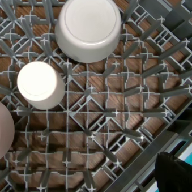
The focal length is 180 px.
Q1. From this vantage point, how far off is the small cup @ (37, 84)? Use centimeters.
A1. Close to 24.6 centimeters.

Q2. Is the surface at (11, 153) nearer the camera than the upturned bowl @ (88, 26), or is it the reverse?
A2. The upturned bowl @ (88, 26) is closer to the camera.

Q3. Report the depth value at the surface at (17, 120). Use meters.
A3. Roughly 0.338 meters from the viewpoint.

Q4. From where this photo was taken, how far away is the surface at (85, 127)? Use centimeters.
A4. Estimated at 35.5 centimeters.

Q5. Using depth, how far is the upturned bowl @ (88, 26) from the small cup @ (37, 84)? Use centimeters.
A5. It comes to 12.3 centimeters.

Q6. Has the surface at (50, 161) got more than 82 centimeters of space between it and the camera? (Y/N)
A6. N

